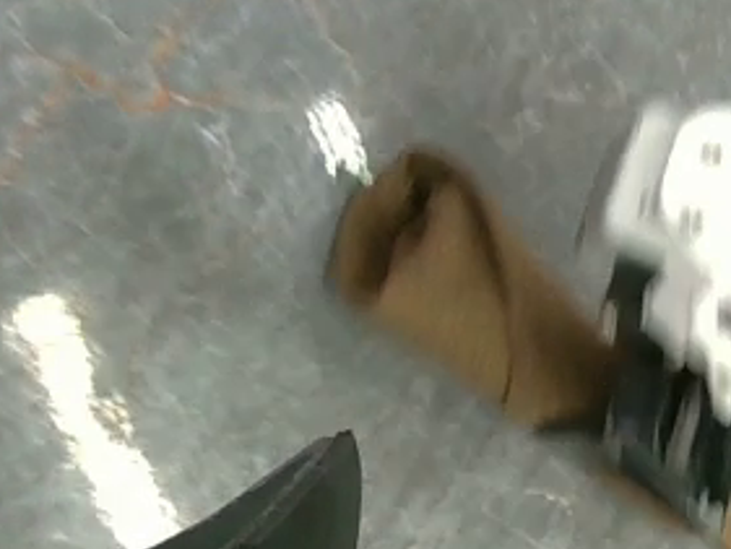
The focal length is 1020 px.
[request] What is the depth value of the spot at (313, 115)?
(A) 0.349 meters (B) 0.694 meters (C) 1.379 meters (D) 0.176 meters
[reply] A
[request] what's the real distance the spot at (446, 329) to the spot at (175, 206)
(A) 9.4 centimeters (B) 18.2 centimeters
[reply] A
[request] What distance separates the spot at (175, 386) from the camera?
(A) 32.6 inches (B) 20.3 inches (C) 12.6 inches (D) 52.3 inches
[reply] C
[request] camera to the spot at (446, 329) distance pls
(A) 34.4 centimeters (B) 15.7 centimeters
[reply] A
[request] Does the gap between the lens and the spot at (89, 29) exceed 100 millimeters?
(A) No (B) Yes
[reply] B
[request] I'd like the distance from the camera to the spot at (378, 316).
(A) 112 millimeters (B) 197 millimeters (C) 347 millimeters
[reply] C
